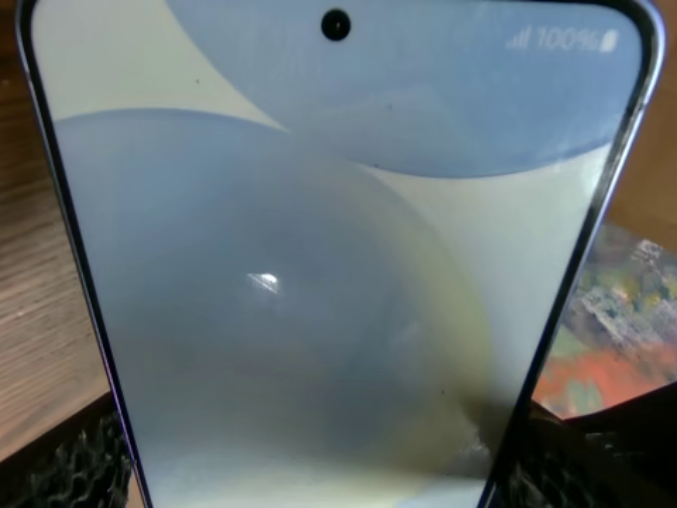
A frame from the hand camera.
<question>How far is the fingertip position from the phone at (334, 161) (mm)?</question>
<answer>I estimate 57mm.</answer>
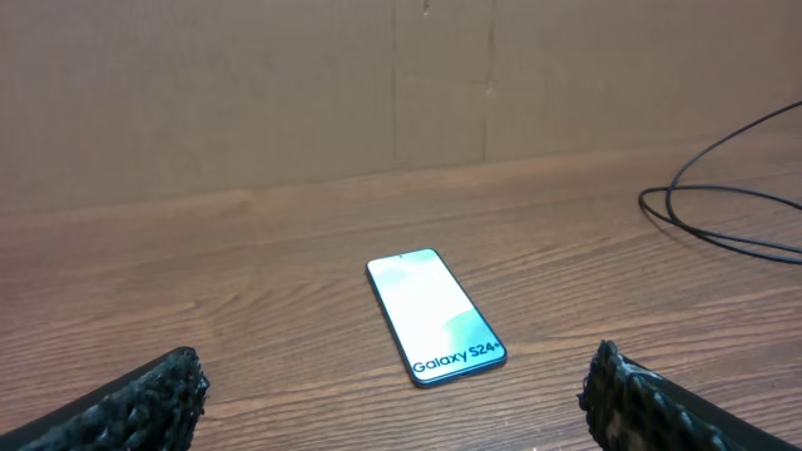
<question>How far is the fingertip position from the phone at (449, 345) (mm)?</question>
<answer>I estimate 230mm.</answer>
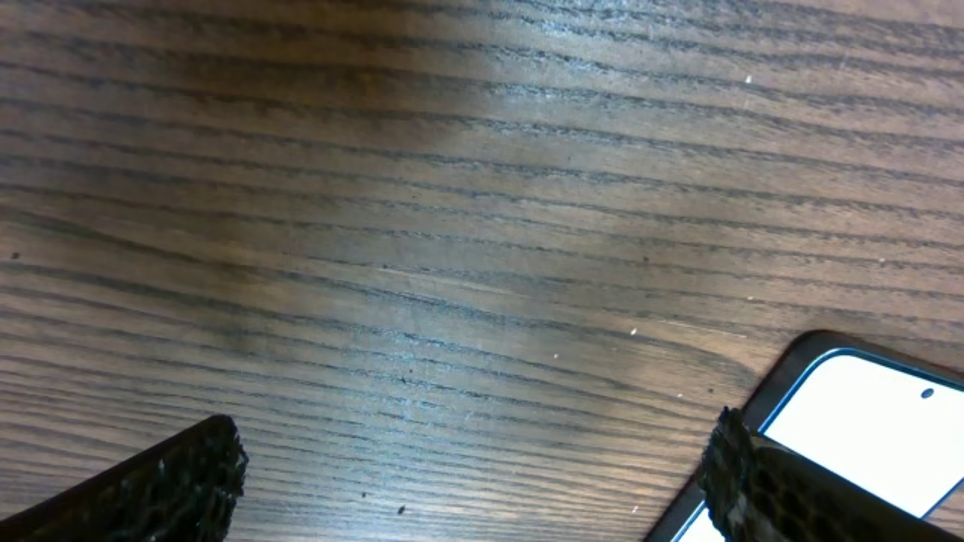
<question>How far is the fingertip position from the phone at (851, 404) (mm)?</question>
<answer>I estimate 100mm.</answer>
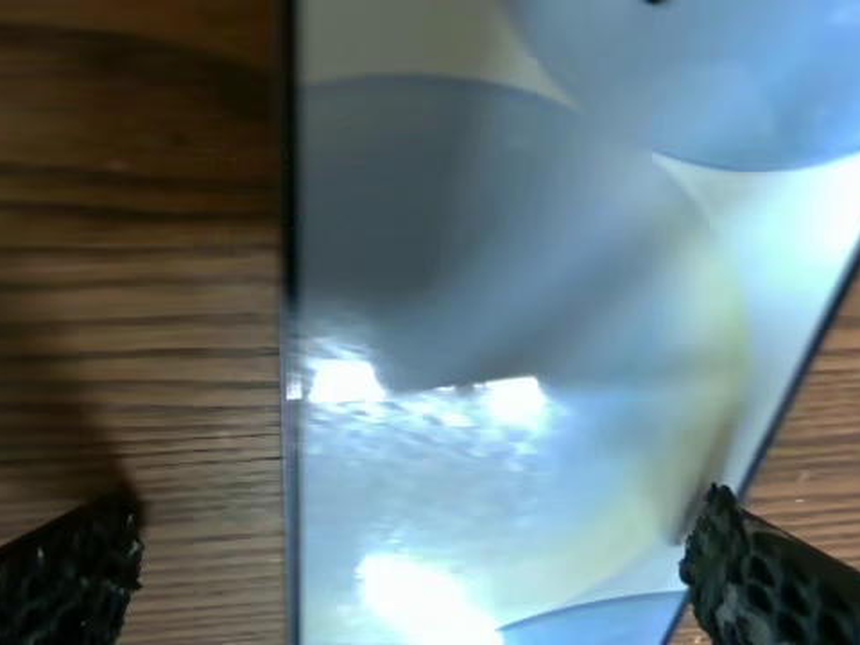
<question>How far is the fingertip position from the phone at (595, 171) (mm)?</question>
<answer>I estimate 62mm.</answer>
